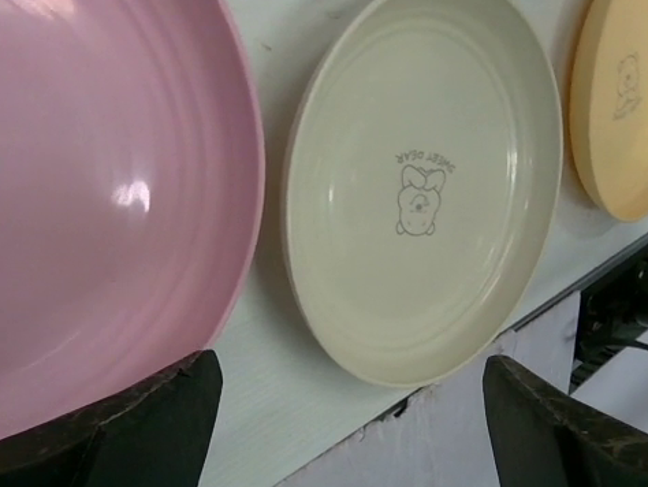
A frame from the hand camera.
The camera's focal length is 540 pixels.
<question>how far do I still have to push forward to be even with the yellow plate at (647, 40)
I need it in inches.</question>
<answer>approx. 13.0 inches</answer>
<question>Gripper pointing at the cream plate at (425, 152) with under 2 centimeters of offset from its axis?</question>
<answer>no</answer>
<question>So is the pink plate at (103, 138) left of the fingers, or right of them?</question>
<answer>left</answer>
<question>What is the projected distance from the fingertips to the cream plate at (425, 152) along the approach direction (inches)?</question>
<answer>approx. 6.1 inches</answer>
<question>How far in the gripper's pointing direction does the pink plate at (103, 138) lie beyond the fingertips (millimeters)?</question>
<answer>approx. 73 millimeters</answer>
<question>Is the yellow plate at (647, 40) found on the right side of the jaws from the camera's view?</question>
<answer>yes</answer>
